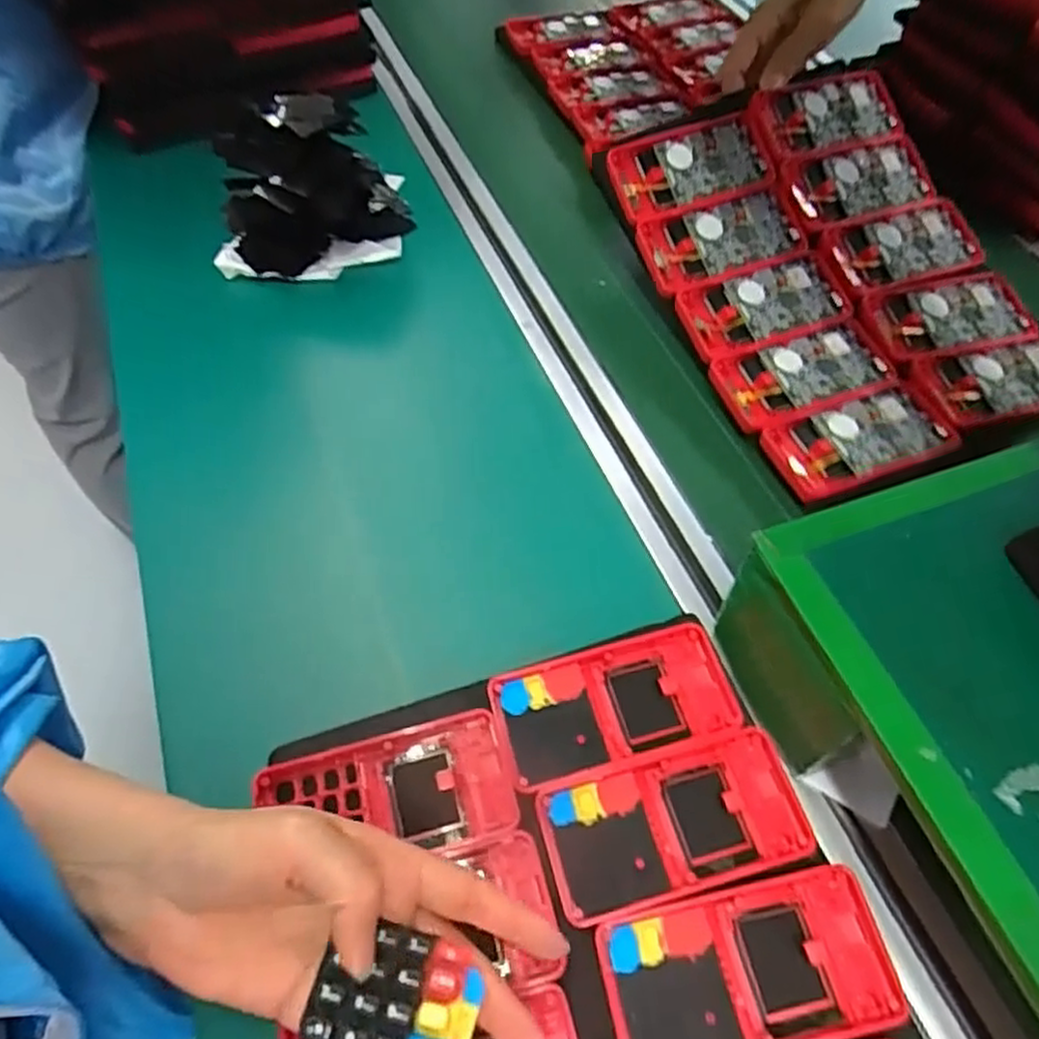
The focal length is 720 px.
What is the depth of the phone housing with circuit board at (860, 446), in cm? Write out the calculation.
Endpoints: (776, 472), (936, 409)
Actual size ≈ 11.6 cm
Size in the image = √((936 - 776)² + (472 - 409)²) = 172 px
Depth = focal length × actual size / size in the image = 720 × 11.6 / 172 = 48.6 cm
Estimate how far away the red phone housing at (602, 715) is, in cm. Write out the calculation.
Endpoints: (507, 736), (724, 667)
Actual size ≈ 12.0 cm
Size in the image = √((724 - 507)² + (736 - 667)²) = 228 px
Depth = focal length × actual size / size in the image = 720 × 12.0 / 228 = 37.9 cm
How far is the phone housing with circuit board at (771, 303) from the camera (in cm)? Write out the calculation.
Endpoints: (684, 331), (829, 278)
Actual size ≈ 11.5 cm
Size in the image = √((829 - 684)² + (331 - 278)²) = 154 px
Depth = focal length × actual size / size in the image = 720 × 11.5 / 154 = 53.8 cm
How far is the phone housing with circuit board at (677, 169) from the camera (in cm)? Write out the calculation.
Endpoints: (611, 190), (755, 140)
Actual size ≈ 11.8 cm
Size in the image = √((755 - 611)² + (190 - 140)²) = 152 px
Depth = focal length × actual size / size in the image = 720 × 11.8 / 152 = 55.9 cm
